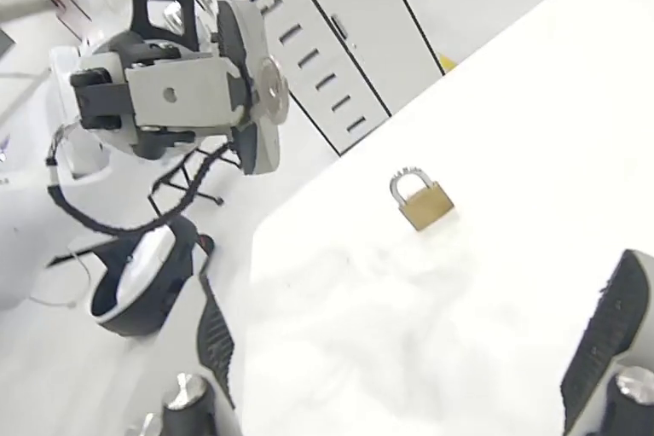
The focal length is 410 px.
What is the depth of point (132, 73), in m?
0.169
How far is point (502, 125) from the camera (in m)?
0.422
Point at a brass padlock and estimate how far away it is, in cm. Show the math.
Pixel: (430, 205)
Endpoints: (400, 209), (436, 182)
Size in pixels = √((436 − 400)² + (209 − 182)²) = 45 px
Real size ≈ 4.0 cm
Depth = focal length × real size ÷ size in pixels = 410 × 4.0 ÷ 45 = 36.4 cm
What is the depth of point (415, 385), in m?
0.291
